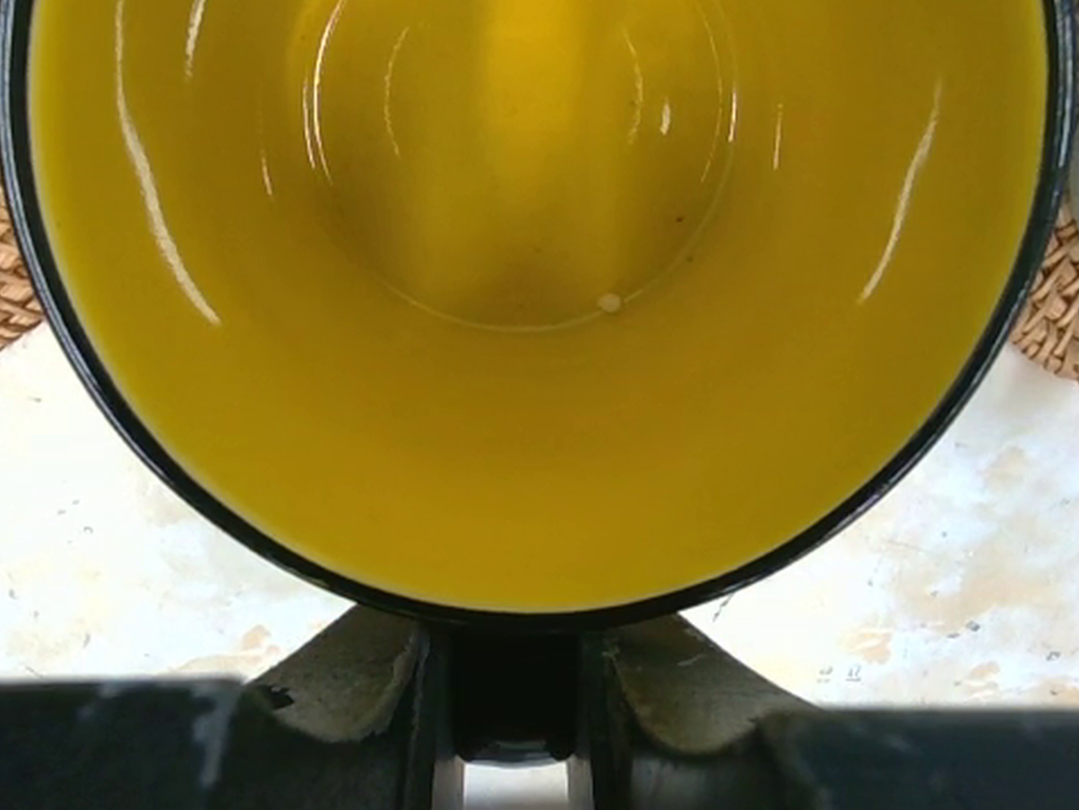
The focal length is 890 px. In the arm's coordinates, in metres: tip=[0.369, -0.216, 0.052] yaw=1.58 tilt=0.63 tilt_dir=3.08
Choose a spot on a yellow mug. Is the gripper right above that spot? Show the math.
Yellow mug: pixel (530, 240)
Spot straight below the gripper: (519, 531)
Offset right in the image ≈ 0.003 m
Offset up in the image ≈ 0.047 m
Image right, in the arm's axes = (cos(yaw), sin(yaw)) = (cos(1.58), sin(1.58)) = (-0.009, 1.000)
Image up, in the arm's axes = (-sin(yaw), cos(yaw)) = (-1.000, -0.009)
Move = offset right * image right + offset up * image up = 0.003 * (-0.009, 1.000) + 0.047 * (-1.000, -0.009) = (-0.047, 0.003) m
New position = tip + move = (0.369, -0.216) + (-0.047, 0.003) = (0.322, -0.213) m
Distance to move = sqrt((-0.047)^2 + 0.003^2) = 0.047 m
Lined up (within 0.02 m)? 0.047 >= 0.02, so no
